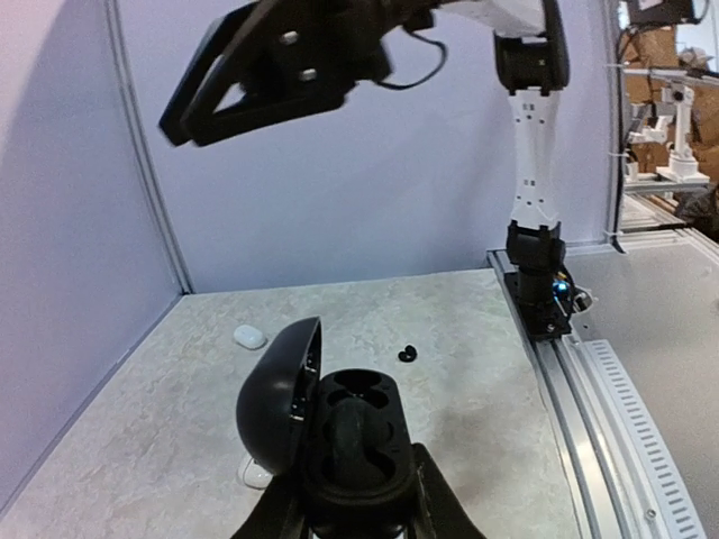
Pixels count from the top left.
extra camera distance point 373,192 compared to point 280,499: 69.5 cm
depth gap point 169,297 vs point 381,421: 77.4 cm
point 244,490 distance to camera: 36.5 cm
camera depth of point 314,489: 6.5 cm
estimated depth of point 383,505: 6.0 cm
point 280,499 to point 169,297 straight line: 91.2 cm
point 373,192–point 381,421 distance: 69.9 cm
